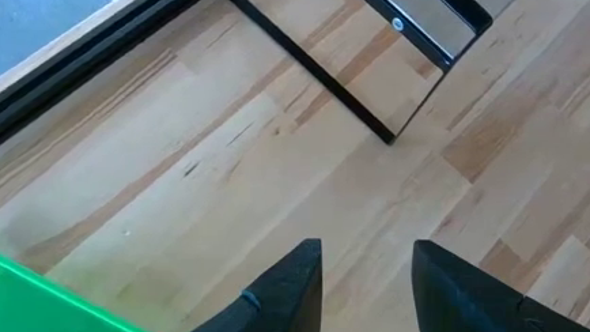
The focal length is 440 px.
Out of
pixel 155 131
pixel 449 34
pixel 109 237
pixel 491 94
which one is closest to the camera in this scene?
pixel 449 34

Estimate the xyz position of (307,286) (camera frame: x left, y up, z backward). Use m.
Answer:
(-0.002, -0.022, -0.079)

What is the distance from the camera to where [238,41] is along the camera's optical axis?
0.380 meters

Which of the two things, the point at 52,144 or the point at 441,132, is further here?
the point at 441,132

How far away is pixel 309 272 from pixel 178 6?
0.347 meters

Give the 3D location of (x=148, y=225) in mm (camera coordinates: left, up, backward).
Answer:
(105, -43, -329)

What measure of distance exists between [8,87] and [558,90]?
45.1 cm

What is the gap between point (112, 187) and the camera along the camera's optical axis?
1.100ft

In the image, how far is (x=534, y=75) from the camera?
393 millimetres

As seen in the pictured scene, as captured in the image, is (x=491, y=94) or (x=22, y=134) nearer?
(x=22, y=134)

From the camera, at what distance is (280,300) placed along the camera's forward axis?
72mm

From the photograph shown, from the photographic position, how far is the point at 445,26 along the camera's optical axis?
22.1 centimetres

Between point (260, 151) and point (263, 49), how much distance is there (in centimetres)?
9.1

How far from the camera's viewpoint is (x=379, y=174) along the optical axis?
35.2 cm

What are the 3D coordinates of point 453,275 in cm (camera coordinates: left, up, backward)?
(-3.0, -2.1, -8.0)

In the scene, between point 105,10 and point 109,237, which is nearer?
point 109,237

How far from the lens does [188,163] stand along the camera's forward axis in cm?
34.4

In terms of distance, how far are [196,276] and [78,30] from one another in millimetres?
212

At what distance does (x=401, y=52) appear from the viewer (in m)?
0.389

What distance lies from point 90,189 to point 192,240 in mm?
83

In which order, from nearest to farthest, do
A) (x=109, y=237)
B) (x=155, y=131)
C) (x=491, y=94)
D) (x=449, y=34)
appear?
(x=449, y=34) < (x=109, y=237) < (x=155, y=131) < (x=491, y=94)

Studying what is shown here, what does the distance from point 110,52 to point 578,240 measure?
16.10 inches

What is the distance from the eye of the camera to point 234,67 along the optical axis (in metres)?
0.372
